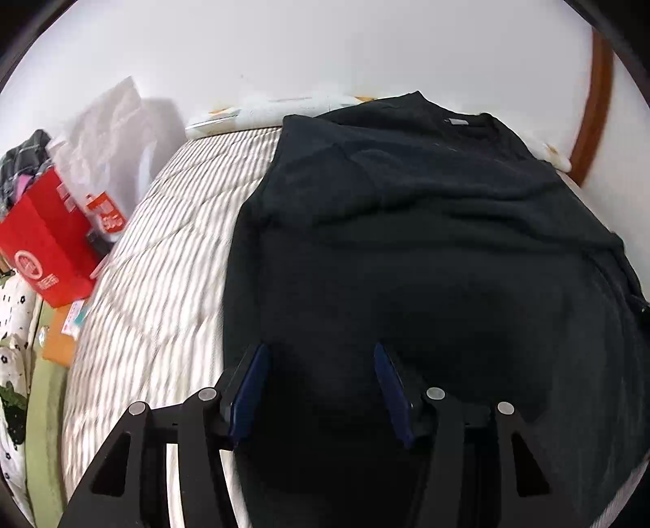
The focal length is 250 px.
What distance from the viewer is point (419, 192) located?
0.588 ft

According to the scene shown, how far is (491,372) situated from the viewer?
11.2 centimetres

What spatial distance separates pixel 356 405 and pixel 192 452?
8.1 cm

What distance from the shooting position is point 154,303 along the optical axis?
15.9 cm

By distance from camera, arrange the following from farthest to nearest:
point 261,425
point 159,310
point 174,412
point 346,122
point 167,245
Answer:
point 346,122 → point 167,245 → point 159,310 → point 261,425 → point 174,412

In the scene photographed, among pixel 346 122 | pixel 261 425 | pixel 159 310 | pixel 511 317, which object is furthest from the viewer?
pixel 346 122

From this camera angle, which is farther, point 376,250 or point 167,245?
point 167,245

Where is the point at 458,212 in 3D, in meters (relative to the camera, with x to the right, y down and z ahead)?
(0.115, -0.058, 0.179)

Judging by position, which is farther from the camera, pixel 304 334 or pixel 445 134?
pixel 445 134

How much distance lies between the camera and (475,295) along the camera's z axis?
14.6 centimetres

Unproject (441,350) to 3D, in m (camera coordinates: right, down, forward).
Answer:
(0.069, 0.039, 0.125)

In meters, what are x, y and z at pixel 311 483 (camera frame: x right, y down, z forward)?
(-0.004, 0.093, 0.087)

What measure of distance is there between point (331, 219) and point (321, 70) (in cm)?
33.1

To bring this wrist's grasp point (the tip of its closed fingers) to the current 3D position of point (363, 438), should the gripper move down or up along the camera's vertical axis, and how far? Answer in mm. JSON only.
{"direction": "down", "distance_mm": 39}

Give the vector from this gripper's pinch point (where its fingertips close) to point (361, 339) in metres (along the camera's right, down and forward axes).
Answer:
(0.023, -0.003, 0.001)

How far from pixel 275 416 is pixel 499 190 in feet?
0.911

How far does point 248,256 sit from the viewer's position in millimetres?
158

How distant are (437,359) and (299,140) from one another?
10.54 inches

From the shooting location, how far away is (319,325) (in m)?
0.137

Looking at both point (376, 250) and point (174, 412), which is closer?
point (174, 412)

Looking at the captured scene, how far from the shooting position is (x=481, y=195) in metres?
0.189

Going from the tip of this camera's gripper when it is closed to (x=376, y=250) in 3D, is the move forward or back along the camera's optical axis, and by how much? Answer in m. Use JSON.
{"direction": "forward", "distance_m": 0.040}

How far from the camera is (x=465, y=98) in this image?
32.2 centimetres

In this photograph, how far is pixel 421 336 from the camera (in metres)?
0.131

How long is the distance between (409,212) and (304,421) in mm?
162

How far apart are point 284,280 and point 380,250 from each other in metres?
0.070

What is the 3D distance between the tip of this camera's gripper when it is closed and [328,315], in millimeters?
19
